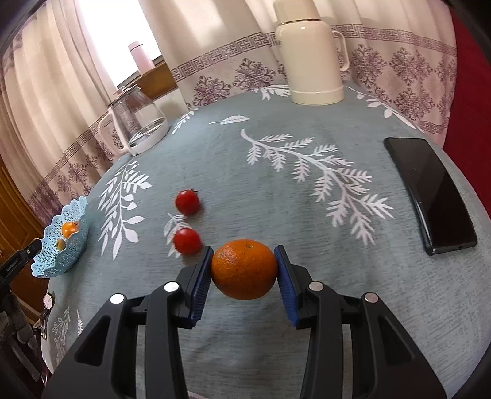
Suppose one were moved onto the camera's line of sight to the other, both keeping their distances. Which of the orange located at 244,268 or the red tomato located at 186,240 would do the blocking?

the orange

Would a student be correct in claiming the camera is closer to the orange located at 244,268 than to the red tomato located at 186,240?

yes

